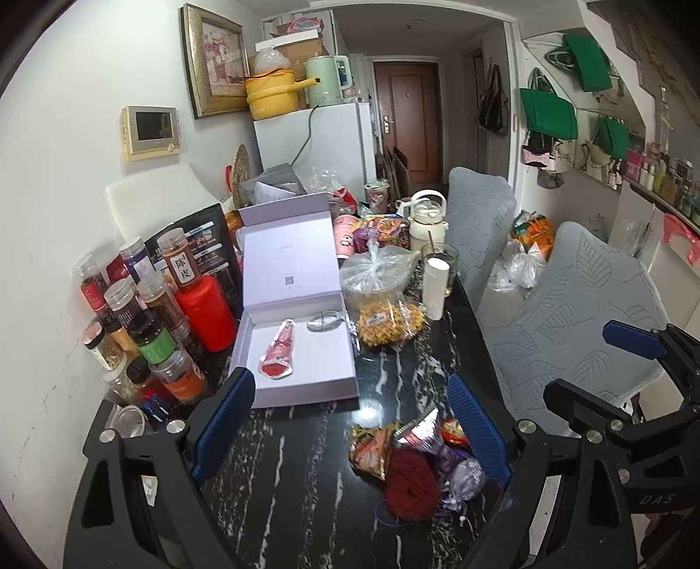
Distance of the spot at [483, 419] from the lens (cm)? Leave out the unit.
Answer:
7.8
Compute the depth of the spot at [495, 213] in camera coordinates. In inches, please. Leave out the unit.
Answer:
24.3
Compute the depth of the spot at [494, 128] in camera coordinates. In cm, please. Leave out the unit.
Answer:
160.1
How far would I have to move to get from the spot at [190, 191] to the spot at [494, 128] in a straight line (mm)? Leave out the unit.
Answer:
2158
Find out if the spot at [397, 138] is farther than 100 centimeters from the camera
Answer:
yes
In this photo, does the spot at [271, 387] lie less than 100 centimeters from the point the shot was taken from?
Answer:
yes
